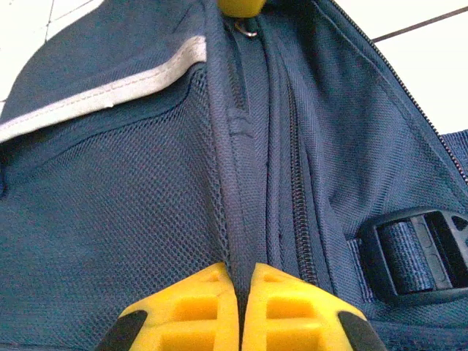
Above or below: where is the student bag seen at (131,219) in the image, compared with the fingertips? above
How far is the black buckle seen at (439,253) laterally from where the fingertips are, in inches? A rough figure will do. 3 in right
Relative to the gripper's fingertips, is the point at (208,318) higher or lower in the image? lower
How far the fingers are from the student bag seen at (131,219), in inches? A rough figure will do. 2 in
